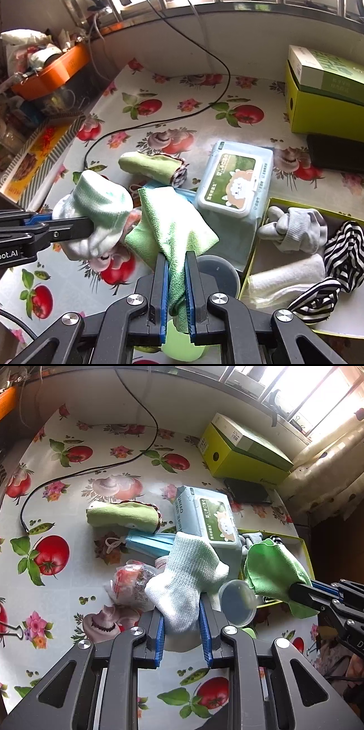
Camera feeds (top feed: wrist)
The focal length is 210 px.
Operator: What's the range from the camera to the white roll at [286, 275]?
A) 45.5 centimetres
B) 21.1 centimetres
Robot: B
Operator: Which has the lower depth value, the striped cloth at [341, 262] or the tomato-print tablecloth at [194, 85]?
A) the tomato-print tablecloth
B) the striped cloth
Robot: B
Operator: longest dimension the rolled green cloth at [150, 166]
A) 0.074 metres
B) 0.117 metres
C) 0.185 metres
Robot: B
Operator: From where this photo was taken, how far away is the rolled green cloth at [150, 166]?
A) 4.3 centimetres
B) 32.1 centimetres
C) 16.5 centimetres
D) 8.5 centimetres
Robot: B
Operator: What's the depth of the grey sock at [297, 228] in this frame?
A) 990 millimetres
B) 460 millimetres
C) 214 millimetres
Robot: C
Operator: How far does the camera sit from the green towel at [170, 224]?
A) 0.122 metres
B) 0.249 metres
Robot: A
